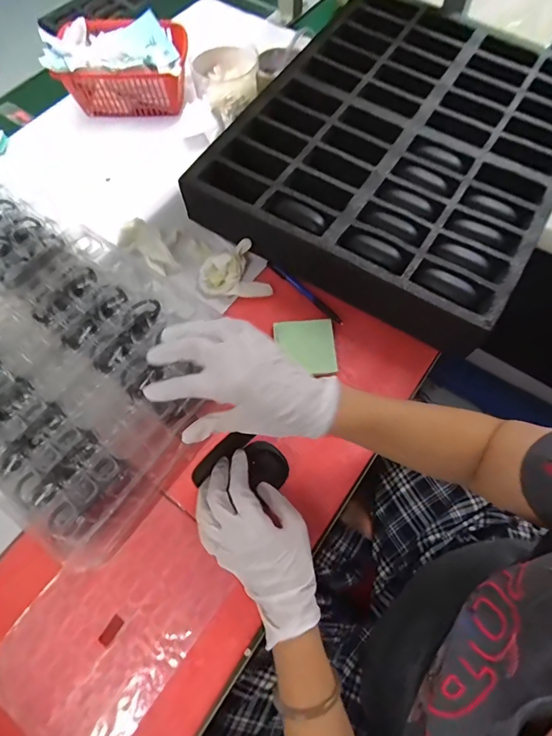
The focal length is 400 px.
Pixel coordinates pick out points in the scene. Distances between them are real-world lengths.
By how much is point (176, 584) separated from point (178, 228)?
0.474 metres

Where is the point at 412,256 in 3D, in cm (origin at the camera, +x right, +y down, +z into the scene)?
(16.9, -13.7, 50.1)

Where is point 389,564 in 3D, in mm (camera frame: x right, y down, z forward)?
(162, 282, 581)

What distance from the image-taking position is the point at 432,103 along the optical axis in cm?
62.1

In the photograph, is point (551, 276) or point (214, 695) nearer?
point (214, 695)

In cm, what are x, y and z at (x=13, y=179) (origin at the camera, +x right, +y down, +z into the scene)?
(-42.0, -30.2, 64.9)

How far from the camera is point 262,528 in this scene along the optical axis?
0.379 m

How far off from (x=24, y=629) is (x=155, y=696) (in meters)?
0.146

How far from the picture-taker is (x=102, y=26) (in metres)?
0.722

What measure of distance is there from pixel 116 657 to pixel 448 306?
1.648ft

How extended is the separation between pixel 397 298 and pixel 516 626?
1.103ft

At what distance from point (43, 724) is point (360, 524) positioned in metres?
0.431

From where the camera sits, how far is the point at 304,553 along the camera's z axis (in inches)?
14.96

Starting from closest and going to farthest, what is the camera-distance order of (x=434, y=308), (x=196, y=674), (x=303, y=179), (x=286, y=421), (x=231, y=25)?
(x=286, y=421) → (x=196, y=674) → (x=434, y=308) → (x=303, y=179) → (x=231, y=25)

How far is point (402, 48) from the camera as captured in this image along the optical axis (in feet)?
2.246

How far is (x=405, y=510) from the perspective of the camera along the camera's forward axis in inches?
23.64

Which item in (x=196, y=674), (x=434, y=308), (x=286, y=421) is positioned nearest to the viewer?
(x=286, y=421)

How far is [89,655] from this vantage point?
1.288 feet

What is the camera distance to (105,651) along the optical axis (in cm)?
39.4

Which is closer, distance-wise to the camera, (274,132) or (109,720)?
(109,720)

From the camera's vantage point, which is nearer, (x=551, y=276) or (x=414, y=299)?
(x=414, y=299)

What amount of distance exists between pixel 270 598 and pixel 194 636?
0.305 feet

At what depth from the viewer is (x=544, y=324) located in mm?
985
